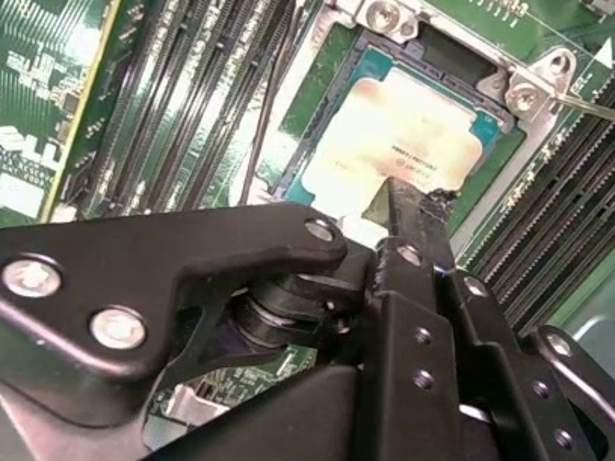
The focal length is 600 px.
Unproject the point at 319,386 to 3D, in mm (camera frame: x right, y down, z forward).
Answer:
(2, 21, 82)

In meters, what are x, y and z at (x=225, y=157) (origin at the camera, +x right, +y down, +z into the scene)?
(-0.024, -0.022, 0.184)

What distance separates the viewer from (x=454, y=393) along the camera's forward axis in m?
0.083

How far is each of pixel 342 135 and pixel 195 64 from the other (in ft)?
0.147

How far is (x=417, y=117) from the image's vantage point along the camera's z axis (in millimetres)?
167

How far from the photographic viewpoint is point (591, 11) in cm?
15.6

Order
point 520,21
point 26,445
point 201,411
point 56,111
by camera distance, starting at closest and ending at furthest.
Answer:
point 26,445, point 520,21, point 56,111, point 201,411

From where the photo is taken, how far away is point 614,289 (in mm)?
196

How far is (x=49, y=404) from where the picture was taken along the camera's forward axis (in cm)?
6.7

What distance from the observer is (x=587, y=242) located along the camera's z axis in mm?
192

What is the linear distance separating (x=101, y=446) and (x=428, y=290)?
7.0cm

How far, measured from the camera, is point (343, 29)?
16.3cm

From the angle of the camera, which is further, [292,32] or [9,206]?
[9,206]

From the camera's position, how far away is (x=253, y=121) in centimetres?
17.8

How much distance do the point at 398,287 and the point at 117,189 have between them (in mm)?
109

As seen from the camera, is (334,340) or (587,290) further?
(587,290)

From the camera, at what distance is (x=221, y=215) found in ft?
0.340

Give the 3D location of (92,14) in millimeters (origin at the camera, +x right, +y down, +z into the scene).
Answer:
(-57, -58, 167)

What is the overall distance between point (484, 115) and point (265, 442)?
0.417 feet

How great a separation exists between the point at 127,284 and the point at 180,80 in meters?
0.107

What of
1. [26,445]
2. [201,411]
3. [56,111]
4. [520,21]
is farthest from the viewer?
[201,411]

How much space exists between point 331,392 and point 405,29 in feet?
0.364

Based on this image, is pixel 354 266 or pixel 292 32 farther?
pixel 292 32
